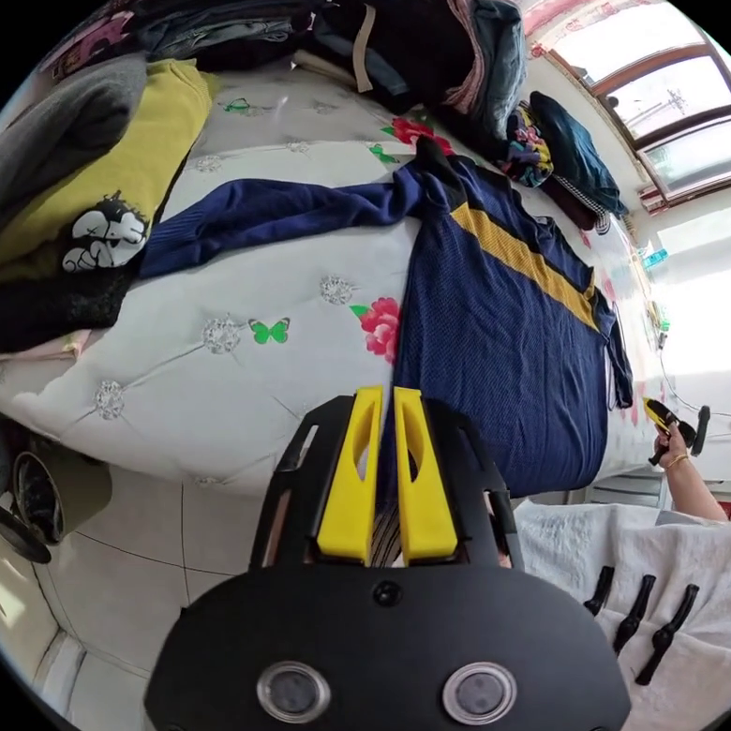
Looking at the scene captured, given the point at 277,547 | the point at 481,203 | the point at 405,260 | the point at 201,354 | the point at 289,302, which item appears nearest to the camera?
the point at 277,547

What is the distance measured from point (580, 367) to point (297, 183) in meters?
0.580

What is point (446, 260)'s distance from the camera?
1.096 ft

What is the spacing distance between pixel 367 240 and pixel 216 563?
4.002ft

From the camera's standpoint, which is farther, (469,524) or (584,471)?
(584,471)

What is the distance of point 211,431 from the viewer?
205mm

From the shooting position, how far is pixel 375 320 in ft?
0.937

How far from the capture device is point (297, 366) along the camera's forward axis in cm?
24.3

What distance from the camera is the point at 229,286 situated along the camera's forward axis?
0.235 metres

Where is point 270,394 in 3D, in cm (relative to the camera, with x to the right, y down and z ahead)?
(-8.5, 2.4, 22.8)

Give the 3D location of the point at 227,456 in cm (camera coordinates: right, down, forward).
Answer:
(-12.5, 7.8, 20.9)

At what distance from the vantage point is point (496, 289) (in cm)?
36.2

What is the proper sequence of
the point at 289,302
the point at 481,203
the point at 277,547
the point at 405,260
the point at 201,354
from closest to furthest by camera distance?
the point at 277,547 → the point at 201,354 → the point at 289,302 → the point at 405,260 → the point at 481,203

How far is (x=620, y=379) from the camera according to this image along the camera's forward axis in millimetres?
520

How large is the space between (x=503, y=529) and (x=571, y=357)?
51.3cm

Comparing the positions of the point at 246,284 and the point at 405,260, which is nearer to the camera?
the point at 246,284

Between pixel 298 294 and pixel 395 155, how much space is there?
31.3cm

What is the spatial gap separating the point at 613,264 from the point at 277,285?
1.291 metres

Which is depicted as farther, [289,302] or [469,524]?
[289,302]

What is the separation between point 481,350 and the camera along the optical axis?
0.331 metres

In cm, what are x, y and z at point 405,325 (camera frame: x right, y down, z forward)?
(4.4, -4.5, 29.2)

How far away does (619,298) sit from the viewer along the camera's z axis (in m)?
0.704

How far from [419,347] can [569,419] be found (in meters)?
0.336
